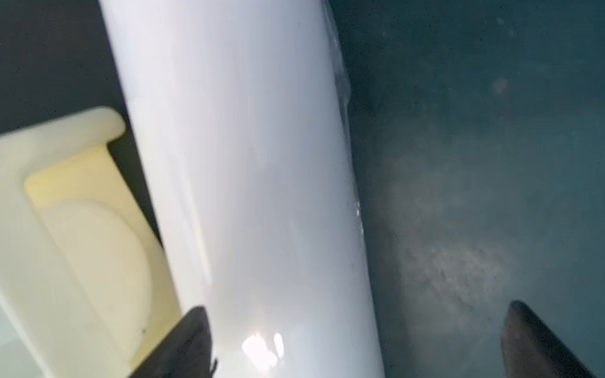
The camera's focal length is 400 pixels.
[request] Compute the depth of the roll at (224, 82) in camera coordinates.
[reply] 97 mm
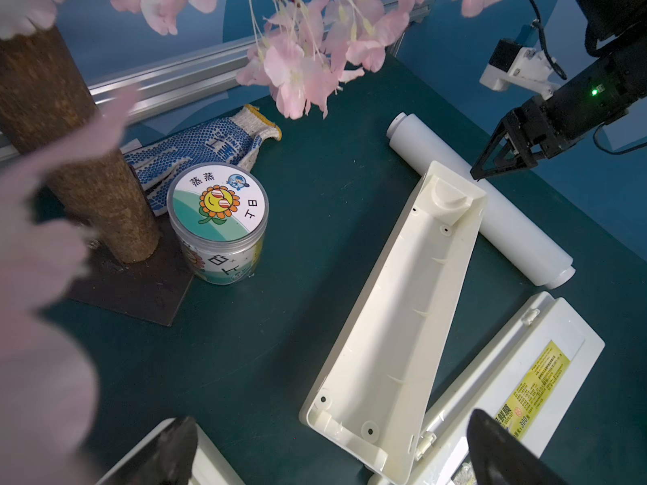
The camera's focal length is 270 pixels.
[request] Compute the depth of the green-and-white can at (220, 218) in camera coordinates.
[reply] 225 mm
